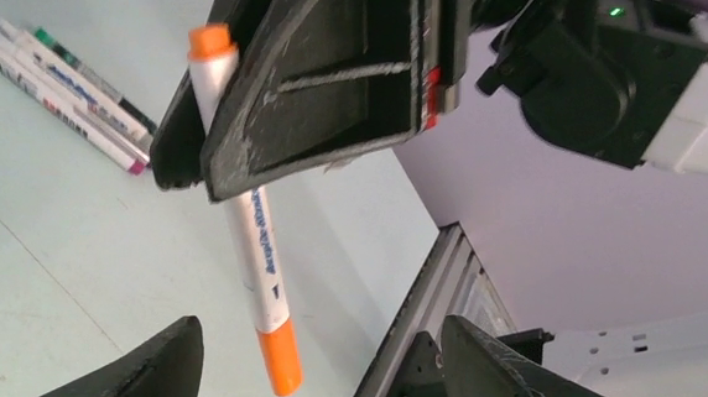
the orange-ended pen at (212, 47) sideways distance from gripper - 0.03 meters to the left
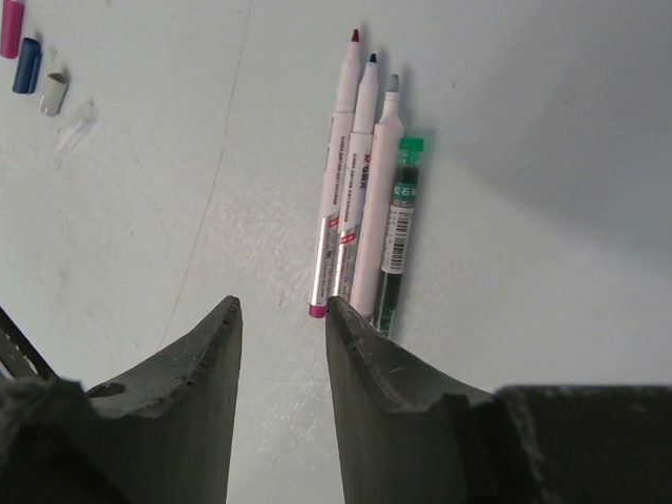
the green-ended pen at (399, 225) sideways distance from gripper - 0.05 meters to the right
